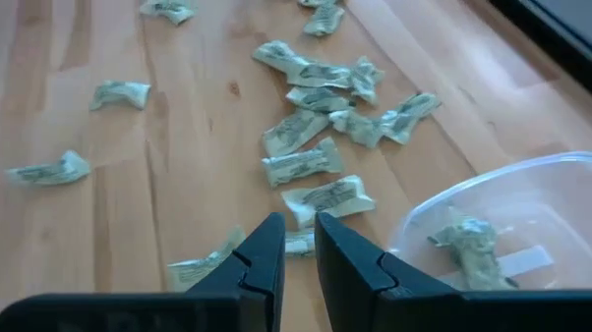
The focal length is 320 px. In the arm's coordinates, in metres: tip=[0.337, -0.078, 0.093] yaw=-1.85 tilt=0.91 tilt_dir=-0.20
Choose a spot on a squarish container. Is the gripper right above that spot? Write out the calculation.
Squarish container: at (529, 196)
Spot straight below the gripper: (310, 292)
Gap right in the image ≈ 0.153 m
Gap up in the image ≈ 0.059 m
Image right, in the arm's axes = (cos(yaw), sin(yaw)) = (cos(-1.85), sin(-1.85)) = (-0.276, -0.961)
Image up, in the arm's axes = (-sin(yaw), cos(yaw)) = (0.961, -0.276)
Move = gap right × image right + gap up × image up = 0.153 × (-0.276, -0.961) + 0.059 × (0.961, -0.276) = (0.014, -0.163) m
Goal = tip + move = (0.337, -0.078) + (0.014, -0.163) = (0.351, -0.241) m
Distance to move = √(0.014² + (-0.163)²) = 0.164 m
Lined up (within 0.02 m)? 0.164 ≥ 0.02, so no
